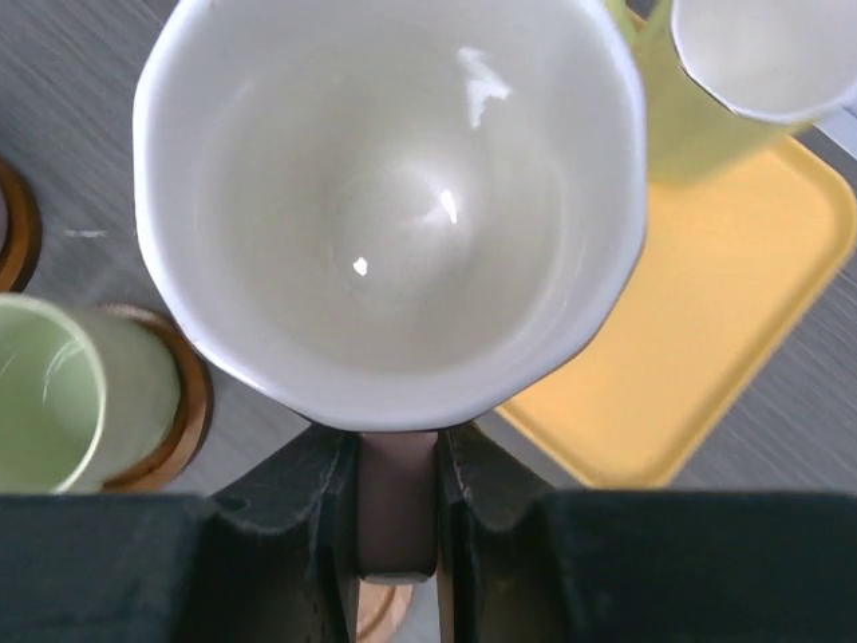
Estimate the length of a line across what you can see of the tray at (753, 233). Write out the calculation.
Actual size ~ 22.5 cm
Opposite edges: (558, 461), (807, 151)
Apparent size = sqrt((807 - 558)**2 + (461 - 151)**2) = 398 px
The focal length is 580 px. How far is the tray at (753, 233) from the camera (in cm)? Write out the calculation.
Depth = focal length * actual size / apparent size = 580 * 22.5 / 398 = 32.8 cm
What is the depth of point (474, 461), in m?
0.09
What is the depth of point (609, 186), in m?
0.10
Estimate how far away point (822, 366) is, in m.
0.32
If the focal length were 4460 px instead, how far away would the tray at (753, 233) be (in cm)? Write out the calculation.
Depth = focal length * actual size / apparent size = 4460 * 22.5 / 398 = 252.1 cm
